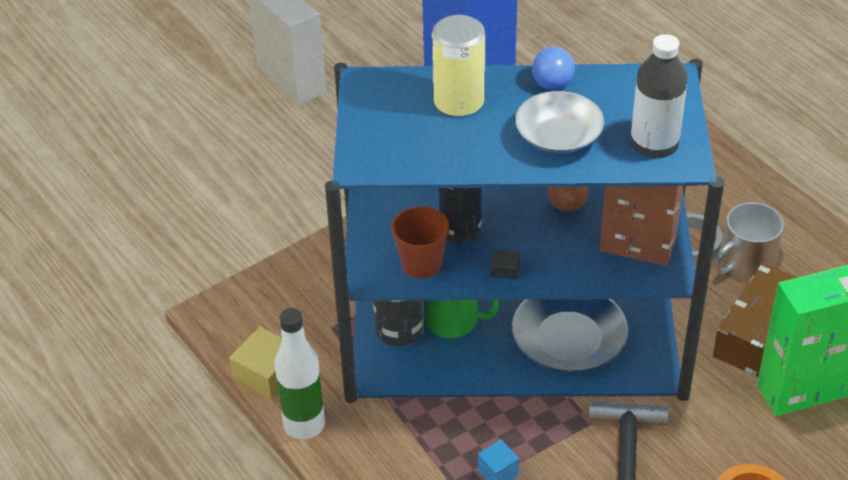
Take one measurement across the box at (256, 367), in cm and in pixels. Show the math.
Physical size ≈ 8.3 cm
Edges: (247, 385), (275, 335)
Apparent size = √((275 − 247)² + (385 − 335)²) = 57 px
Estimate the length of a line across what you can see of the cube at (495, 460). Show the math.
Physical size ≈ 5.5 cm
Edges: (478, 460), (518, 460)
Apparent size = 518 − 478 = 40 px
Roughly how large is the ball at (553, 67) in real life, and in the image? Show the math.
Physical size ≈ 5.5 cm
Edges: (553, 47), (553, 89)
Apparent size = 89 − 47 = 42 px
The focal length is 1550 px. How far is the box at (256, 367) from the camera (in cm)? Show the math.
Distance from the camera = focal length × physical size / apparent size = 1550 × 8.3 / 57 = 225.7 cm
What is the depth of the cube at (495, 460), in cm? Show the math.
Distance from the camera = focal length × physical size / apparent size = 1550 × 5.5 / 40 = 213.1 cm
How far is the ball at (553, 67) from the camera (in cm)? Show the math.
Distance from the camera = focal length × physical size / apparent size = 1550 × 5.5 / 42 = 203.0 cm
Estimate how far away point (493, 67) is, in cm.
210.9
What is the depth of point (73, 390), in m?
3.50
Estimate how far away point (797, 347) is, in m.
2.12
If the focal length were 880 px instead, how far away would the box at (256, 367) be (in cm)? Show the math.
Distance from the camera = focal length × physical size / apparent size = 880 × 8.3 / 57 = 128.1 cm
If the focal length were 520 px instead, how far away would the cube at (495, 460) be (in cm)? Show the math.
Distance from the camera = focal length × physical size / apparent size = 520 × 5.5 / 40 = 71.5 cm
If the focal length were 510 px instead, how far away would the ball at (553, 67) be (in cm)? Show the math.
Distance from the camera = focal length × physical size / apparent size = 510 × 5.5 / 42 = 66.8 cm
